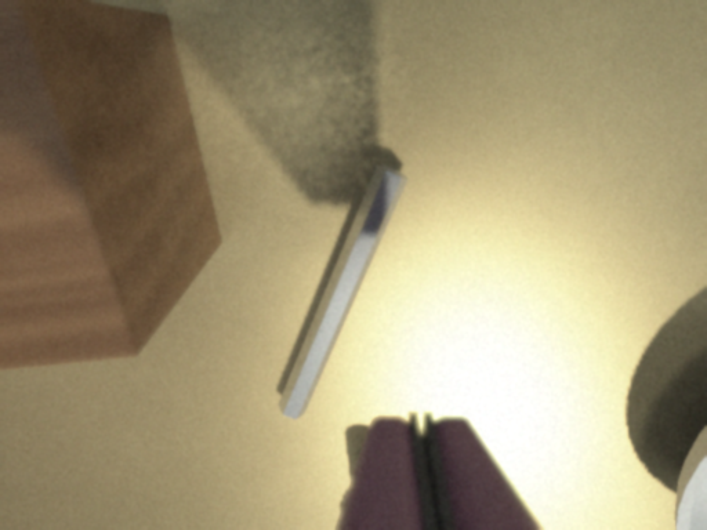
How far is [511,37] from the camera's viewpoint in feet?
0.339

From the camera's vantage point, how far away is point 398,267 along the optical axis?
0.402 feet

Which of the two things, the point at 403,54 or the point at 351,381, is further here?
the point at 351,381

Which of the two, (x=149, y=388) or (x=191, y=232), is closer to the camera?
(x=191, y=232)

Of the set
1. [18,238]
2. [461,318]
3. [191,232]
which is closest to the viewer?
[18,238]

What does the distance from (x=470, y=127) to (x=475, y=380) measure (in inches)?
2.51

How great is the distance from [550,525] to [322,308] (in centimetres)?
9.7

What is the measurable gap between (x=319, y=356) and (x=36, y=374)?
76 millimetres

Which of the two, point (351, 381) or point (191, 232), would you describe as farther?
point (351, 381)

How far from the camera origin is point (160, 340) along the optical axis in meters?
0.132

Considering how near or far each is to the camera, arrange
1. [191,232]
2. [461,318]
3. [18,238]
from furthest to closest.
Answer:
1. [461,318]
2. [191,232]
3. [18,238]

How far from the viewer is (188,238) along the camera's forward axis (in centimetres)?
10.1

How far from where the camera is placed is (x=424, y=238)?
0.393ft

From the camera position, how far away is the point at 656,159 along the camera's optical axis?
0.112 m

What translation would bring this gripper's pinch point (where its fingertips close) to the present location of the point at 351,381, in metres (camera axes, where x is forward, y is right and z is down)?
(0.050, -0.011, 0.000)

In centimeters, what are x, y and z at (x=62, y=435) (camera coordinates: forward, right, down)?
(14.4, -8.0, 4.7)

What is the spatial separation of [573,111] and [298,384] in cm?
8.7

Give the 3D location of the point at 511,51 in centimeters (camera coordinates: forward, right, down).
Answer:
(10.4, 3.2, -4.3)

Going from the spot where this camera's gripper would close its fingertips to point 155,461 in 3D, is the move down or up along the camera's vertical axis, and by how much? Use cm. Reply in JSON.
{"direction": "down", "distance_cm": 2.5}

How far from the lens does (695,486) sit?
0.119 meters

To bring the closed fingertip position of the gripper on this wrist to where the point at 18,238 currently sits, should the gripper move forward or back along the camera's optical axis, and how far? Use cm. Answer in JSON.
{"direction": "back", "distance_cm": 1.7}

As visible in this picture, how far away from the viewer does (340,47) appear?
105 mm

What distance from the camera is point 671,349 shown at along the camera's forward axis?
12.9 cm

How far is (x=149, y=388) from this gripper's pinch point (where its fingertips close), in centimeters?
8.3

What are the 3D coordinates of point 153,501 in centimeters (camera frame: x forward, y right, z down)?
(15.3, -5.8, 6.9)

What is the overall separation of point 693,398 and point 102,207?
0.144m

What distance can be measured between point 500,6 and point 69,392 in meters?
0.139
